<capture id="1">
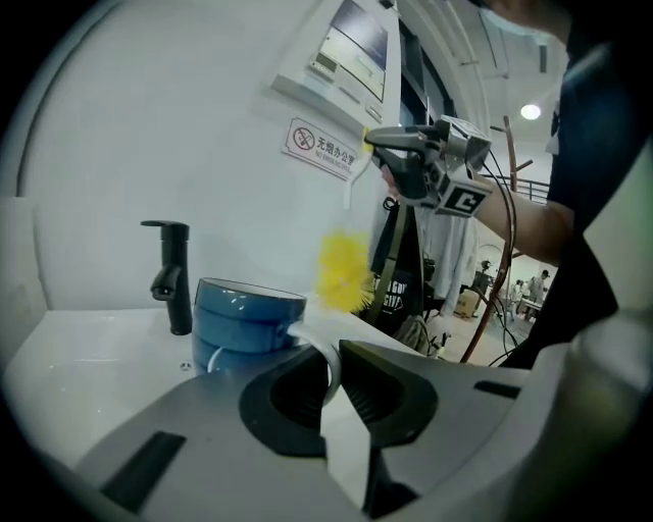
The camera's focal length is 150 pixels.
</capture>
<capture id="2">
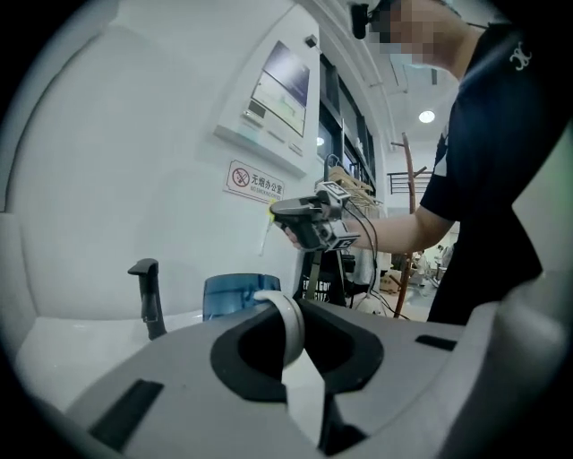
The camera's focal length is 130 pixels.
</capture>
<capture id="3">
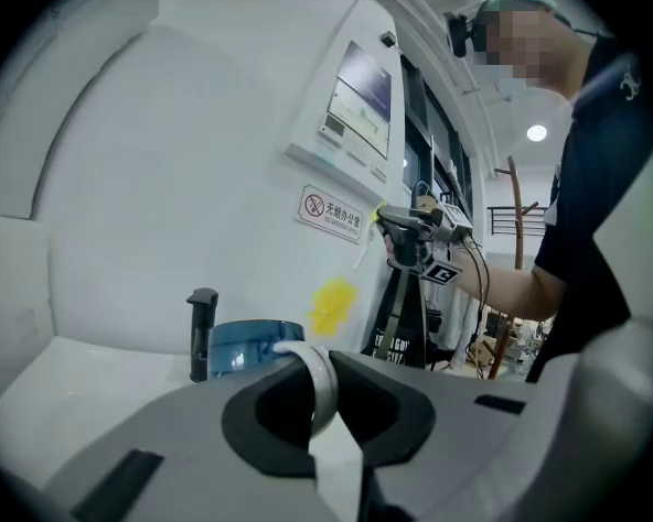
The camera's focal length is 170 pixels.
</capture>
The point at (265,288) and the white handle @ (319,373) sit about 35 centimetres from each other.
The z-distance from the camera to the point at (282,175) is 41 centimetres.
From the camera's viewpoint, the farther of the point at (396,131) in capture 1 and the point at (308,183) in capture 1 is the point at (308,183) in capture 1.
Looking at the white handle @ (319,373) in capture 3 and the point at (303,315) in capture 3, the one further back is the point at (303,315) in capture 3.
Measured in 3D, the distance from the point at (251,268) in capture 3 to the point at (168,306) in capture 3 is 21 centimetres.
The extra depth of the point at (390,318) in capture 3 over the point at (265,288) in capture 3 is 13 centimetres.
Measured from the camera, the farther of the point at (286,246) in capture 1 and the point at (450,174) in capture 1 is the point at (286,246) in capture 1.
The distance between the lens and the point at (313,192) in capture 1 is 40 centimetres.
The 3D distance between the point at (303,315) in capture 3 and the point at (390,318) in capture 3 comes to 29 centimetres.
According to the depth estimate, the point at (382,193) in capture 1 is 55 centimetres from the camera.
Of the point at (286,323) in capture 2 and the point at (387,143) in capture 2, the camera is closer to the point at (286,323) in capture 2.
